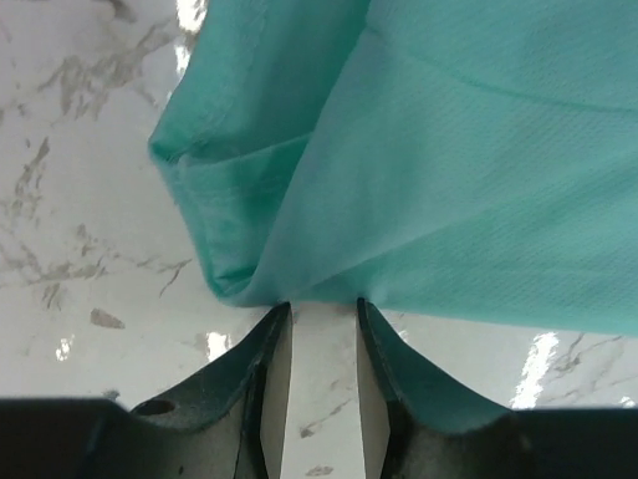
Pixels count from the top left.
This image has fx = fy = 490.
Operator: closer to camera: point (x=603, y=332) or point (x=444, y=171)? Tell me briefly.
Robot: It looks like point (x=444, y=171) is nearer.
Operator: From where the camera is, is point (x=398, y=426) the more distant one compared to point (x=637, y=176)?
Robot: no
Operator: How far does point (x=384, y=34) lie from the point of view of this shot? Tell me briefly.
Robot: I'd say 110 millimetres.
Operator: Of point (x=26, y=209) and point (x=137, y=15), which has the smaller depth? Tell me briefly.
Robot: Looks like point (x=137, y=15).
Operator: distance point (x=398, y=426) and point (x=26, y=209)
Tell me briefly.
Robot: About 116 millimetres apart.
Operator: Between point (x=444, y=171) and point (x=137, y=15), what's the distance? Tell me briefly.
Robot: They're about 80 millimetres apart.
